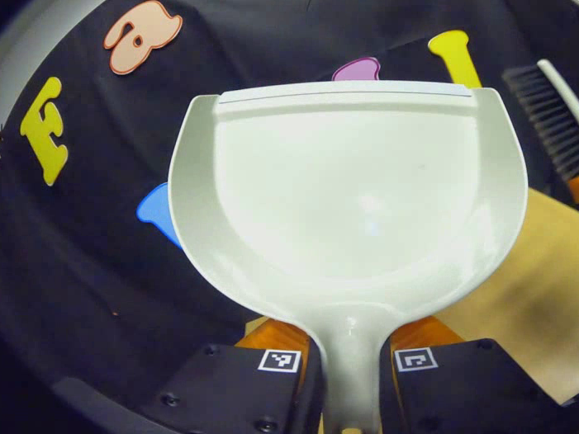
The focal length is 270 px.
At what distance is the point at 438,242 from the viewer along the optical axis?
0.122 metres

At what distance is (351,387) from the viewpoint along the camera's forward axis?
0.275ft

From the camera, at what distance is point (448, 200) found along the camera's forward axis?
12.5cm

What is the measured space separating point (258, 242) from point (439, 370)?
0.368 ft

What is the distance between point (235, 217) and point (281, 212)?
0.027 metres

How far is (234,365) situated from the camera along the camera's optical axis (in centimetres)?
7.4

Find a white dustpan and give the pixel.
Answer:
(349,181)

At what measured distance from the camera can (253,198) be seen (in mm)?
149

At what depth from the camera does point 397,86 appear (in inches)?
4.85

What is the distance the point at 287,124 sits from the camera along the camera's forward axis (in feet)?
0.476

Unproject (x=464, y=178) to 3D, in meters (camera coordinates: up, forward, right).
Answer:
(0.023, 0.123, 0.098)

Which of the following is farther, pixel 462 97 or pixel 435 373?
pixel 462 97

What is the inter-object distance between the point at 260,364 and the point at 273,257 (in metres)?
0.073

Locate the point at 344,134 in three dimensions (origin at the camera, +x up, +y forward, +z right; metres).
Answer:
(0.052, 0.139, 0.029)

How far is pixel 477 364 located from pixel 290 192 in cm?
12.7

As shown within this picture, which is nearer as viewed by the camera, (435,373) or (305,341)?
(435,373)

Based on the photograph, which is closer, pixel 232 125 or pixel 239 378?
pixel 239 378

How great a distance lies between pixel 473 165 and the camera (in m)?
0.122
